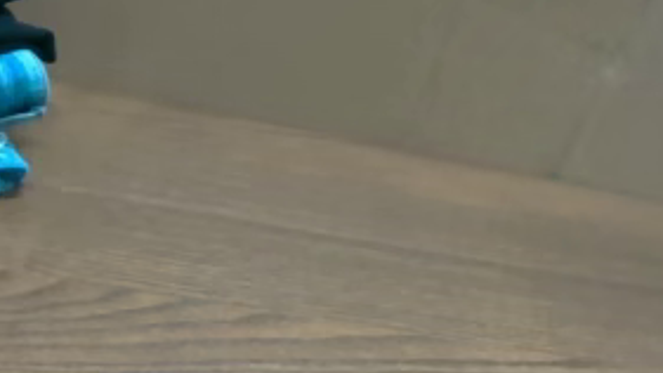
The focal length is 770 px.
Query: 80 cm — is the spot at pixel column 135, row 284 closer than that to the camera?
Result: Yes
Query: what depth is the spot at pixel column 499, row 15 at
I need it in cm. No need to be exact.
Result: I'd say 61 cm.
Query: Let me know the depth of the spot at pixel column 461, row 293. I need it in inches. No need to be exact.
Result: The depth is 19 in.
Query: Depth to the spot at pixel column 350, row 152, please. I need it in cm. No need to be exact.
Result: I'd say 62 cm.
